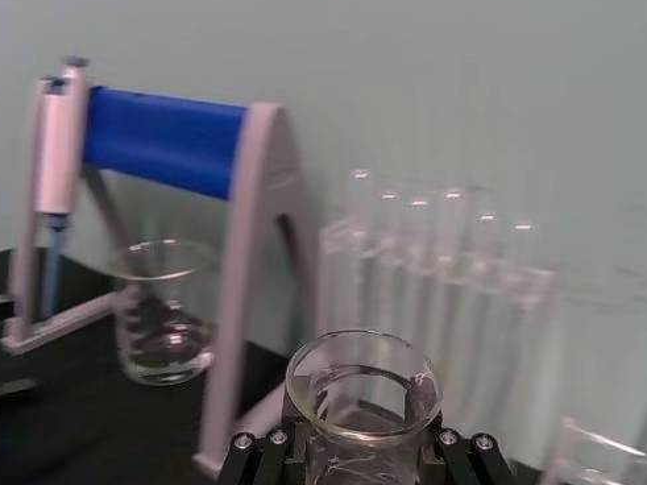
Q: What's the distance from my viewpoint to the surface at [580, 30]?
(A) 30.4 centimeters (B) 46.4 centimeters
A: A
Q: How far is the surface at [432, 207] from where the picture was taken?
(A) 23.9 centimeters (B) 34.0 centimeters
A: B
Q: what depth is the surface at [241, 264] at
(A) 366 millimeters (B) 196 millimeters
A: A
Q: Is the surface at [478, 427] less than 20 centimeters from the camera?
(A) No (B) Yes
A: A
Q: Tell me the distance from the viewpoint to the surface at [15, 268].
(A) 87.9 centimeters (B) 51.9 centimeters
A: B
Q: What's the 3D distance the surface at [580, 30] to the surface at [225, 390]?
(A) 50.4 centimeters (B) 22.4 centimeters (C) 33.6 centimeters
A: C
